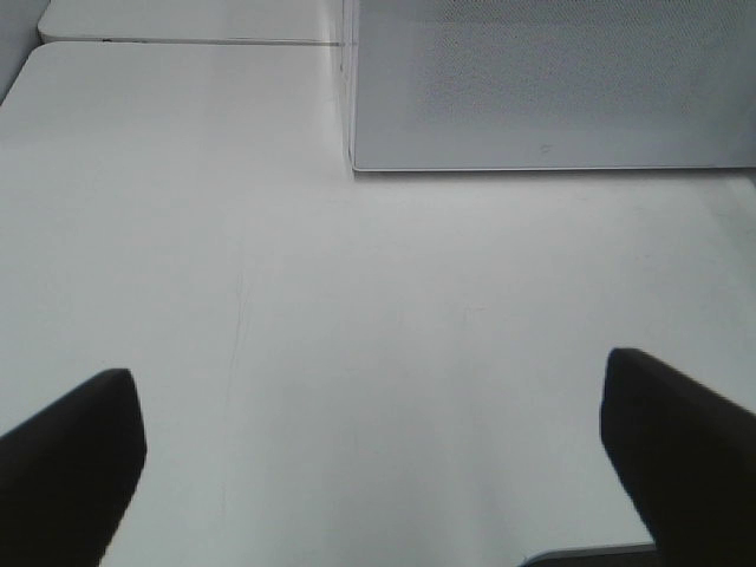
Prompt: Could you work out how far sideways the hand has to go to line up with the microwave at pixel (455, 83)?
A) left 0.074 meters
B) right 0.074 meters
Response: B

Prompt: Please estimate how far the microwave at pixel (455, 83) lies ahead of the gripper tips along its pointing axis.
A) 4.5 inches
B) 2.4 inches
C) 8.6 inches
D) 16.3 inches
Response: D

